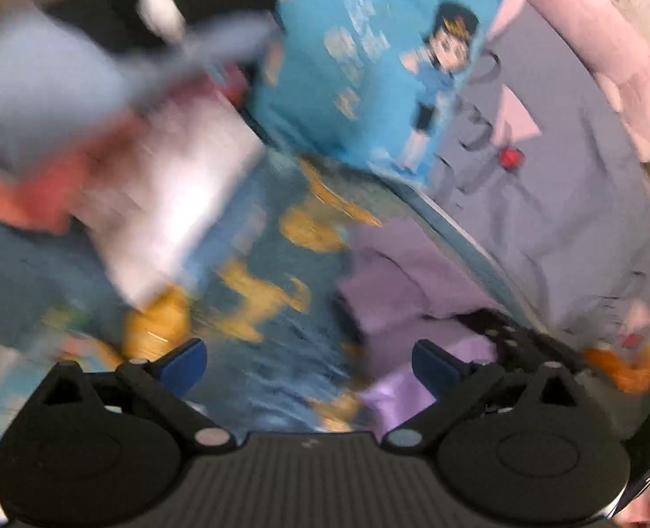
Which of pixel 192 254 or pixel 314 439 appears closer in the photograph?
pixel 314 439

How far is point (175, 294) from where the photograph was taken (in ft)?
0.83

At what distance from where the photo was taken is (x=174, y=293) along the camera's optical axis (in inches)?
9.92

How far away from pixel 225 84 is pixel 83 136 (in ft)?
0.51

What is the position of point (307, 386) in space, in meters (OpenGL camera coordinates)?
(-0.014, -0.106, -0.270)

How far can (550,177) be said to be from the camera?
49.0 centimetres

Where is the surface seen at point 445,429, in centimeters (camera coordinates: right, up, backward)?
(2.7, -3.6, -6.2)

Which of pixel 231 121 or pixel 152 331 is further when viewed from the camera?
pixel 231 121

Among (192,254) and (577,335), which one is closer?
(192,254)

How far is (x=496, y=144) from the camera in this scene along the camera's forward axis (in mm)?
502

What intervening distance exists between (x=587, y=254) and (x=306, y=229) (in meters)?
0.58

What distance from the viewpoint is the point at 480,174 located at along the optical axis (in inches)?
20.92

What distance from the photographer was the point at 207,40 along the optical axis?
19.3 centimetres

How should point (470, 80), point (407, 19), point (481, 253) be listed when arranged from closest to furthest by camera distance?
point (407, 19) < point (470, 80) < point (481, 253)

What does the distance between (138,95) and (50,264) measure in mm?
138

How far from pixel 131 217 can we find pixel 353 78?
28.9 centimetres

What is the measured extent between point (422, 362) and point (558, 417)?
0.07 metres

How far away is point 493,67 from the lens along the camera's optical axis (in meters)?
0.44

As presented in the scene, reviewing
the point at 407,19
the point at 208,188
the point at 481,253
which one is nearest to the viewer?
the point at 208,188

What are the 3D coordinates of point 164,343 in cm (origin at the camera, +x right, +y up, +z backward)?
(-12.8, -6.4, -23.6)

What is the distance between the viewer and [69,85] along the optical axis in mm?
106

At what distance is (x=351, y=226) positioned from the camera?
42.4 cm

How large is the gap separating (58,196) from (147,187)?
0.234ft
